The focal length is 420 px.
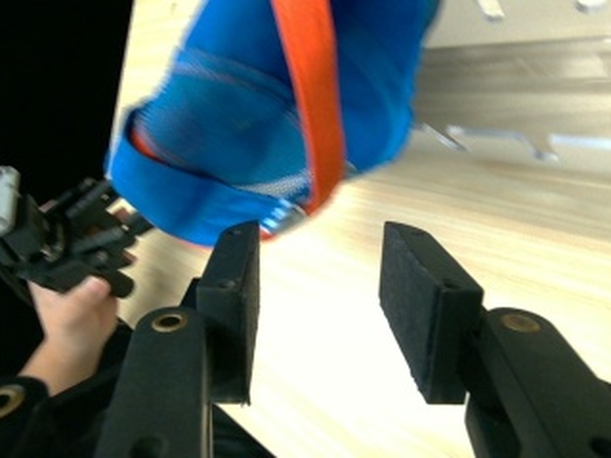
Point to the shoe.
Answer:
(264, 123)

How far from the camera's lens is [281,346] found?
330mm

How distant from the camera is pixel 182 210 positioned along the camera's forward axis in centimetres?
17.0

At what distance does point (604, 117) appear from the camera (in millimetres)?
199

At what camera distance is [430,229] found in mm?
254

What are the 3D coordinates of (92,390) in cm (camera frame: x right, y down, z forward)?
(-3.3, 2.5, 6.2)

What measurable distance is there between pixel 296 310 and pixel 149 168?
0.630ft

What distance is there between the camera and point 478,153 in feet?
0.775

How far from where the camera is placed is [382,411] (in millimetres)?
268

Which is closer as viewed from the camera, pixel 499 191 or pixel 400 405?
pixel 499 191

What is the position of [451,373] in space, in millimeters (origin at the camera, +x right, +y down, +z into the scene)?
(27, 26, 77)

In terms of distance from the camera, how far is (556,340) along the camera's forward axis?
0.065 meters

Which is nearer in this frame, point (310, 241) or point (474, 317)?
point (474, 317)

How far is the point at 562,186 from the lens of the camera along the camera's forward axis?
21.0 cm

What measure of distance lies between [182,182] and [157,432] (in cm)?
12.7

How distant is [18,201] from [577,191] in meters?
0.352

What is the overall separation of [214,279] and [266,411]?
0.301m

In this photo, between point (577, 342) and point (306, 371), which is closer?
point (577, 342)
